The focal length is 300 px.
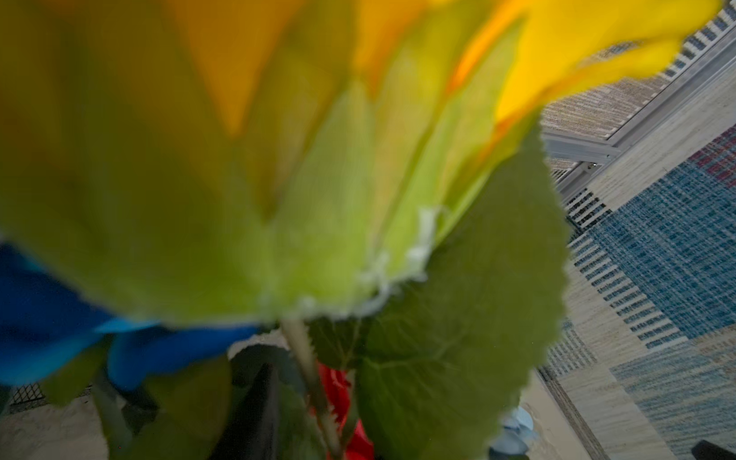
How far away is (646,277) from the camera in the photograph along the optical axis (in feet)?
2.05

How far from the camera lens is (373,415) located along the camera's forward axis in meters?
0.07

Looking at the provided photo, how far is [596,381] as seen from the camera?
70.5 cm

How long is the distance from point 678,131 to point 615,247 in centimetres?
21.3

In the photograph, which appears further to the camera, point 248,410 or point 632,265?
point 632,265

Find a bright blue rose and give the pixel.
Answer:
(10,319)

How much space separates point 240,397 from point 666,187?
0.76m

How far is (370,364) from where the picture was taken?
7.1 cm

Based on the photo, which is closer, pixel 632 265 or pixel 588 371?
pixel 632 265

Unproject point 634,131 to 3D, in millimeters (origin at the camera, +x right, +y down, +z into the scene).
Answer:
(480, -171, 600)

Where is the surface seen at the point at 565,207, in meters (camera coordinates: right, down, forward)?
(0.430, -0.052, 0.722)

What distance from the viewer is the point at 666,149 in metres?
0.59

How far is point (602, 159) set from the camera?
0.62 meters

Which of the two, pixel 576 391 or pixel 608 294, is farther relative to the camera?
pixel 576 391

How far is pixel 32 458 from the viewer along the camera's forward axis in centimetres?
30.2

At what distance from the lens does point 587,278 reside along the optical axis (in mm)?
701

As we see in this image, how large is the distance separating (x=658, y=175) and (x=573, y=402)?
1.554ft

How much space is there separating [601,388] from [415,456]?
2.708 feet
